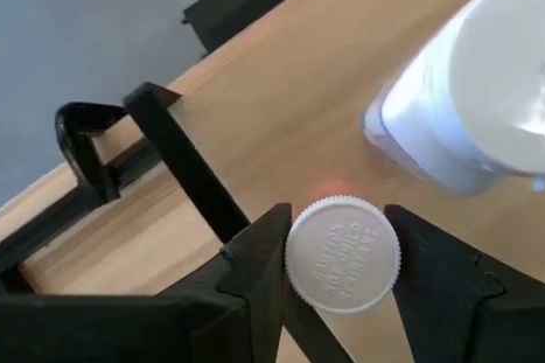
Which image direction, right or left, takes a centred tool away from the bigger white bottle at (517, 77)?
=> Left
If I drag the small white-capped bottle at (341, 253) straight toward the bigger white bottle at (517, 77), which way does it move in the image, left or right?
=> Right
